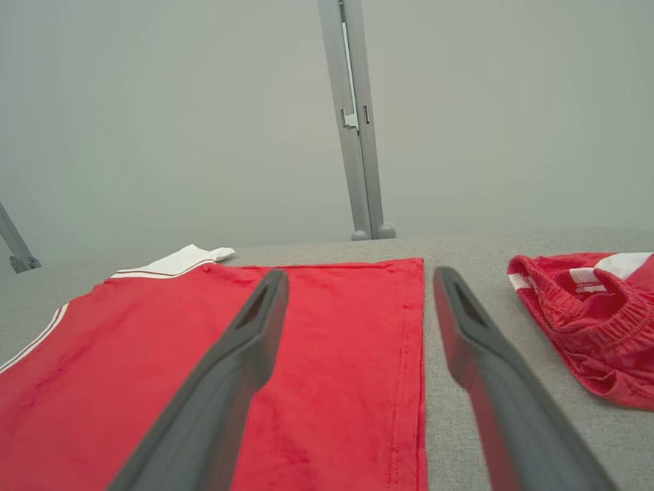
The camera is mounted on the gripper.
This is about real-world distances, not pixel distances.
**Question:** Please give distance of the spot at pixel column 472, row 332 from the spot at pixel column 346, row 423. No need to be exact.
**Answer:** 8 in

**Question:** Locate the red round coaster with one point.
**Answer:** no red round coaster in this image

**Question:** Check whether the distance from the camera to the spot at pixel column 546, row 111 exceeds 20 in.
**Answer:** yes

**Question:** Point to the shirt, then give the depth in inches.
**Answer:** column 347, row 370, 11 in

